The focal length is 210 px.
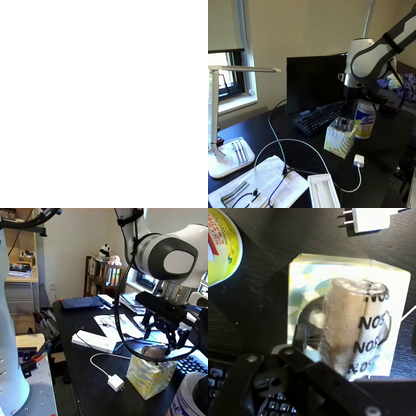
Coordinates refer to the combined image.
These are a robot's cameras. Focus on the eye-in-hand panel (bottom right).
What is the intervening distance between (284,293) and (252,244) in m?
0.082

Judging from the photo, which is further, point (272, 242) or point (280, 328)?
point (280, 328)

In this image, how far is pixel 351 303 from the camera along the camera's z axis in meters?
0.152

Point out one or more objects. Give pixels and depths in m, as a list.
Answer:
- cream-yellow patterned tissue box [398,283]: 0.188 m

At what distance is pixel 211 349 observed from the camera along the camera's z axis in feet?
1.153

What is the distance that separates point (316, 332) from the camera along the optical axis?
19.4cm

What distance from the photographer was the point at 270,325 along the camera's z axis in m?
0.341

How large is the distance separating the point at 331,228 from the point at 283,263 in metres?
0.084

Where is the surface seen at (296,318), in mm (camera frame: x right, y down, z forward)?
(-15, 6, 200)

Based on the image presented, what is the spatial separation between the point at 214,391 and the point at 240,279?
17.9 cm

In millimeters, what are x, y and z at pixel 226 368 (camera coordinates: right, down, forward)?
(-133, 88, 338)

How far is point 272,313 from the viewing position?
0.335 meters

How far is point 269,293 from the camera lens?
0.325 meters

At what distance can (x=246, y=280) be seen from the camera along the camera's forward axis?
1.047 ft

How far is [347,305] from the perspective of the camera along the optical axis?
0.154 m

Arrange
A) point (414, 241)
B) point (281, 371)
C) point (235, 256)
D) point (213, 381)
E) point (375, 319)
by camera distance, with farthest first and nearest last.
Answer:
point (213, 381)
point (414, 241)
point (235, 256)
point (375, 319)
point (281, 371)

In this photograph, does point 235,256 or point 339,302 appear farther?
point 235,256

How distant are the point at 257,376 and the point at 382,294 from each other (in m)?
0.101
